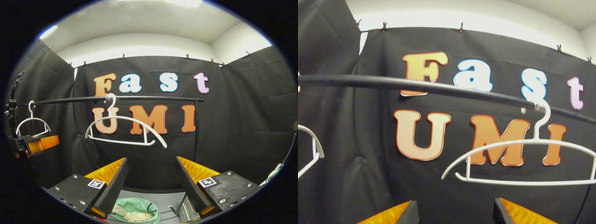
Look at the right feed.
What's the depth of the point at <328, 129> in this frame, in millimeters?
The depth is 675 millimeters.
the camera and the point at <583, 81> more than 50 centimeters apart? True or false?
true
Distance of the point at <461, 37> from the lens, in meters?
I'd estimate 0.959 meters.
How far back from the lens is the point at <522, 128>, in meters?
Close to 0.818 meters.
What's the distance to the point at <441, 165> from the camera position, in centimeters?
I'd say 85.6 centimeters.
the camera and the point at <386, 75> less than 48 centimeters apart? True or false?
false
